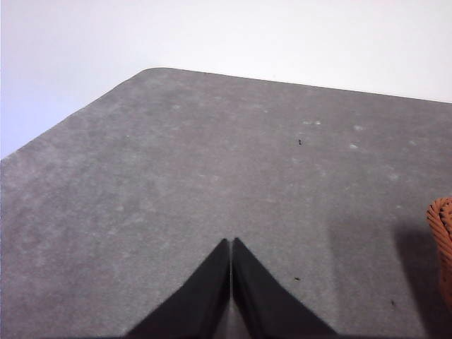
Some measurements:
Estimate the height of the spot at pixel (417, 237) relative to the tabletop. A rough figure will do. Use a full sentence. Measured up from the tabletop, the spot at pixel (417, 237) is at 0 cm.
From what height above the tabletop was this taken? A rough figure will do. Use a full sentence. The camera is 21 cm above the tabletop.
